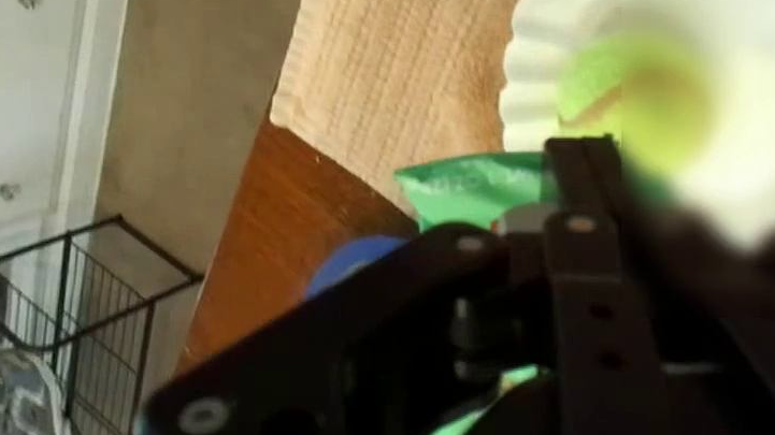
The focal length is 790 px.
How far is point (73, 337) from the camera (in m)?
1.522
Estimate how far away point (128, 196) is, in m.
1.856
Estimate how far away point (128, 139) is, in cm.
182.0
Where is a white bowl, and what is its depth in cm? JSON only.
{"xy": [768, 32], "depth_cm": 29.0}
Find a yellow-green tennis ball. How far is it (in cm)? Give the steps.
Pixel: (634, 78)
Opposite edges: (567, 64), (710, 126)
Apparent size = √((710 - 567)² + (126 - 64)²) = 156 px
Actual size ≈ 6.1 cm
Distance from the camera = focal length · actual size / apparent size = 790 · 6.1 / 156 = 30.9 cm
